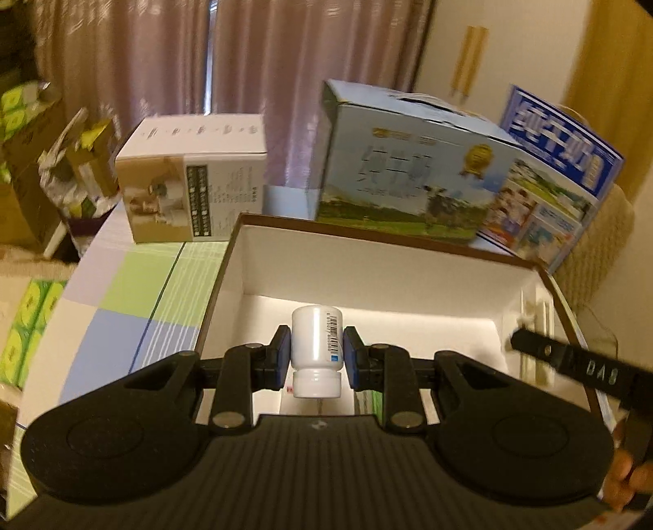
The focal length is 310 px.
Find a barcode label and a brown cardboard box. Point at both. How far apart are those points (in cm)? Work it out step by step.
Barcode label: pixel (332, 323), depth ≈ 14.7 cm
Brown cardboard box: pixel (92, 168), depth ≈ 66.2 cm
Offset across the image ≈ 71.3 cm
Depth offset = 66.2 - 14.7 = 51.5 cm
Distance = √(offset across the image² + depth offset²) = √(71.3² + 51.5²) = 88.0 cm
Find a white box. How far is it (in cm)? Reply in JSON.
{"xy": [189, 173], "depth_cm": 31.6}
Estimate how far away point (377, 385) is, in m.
0.10
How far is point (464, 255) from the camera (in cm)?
29.3
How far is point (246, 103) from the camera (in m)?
1.16
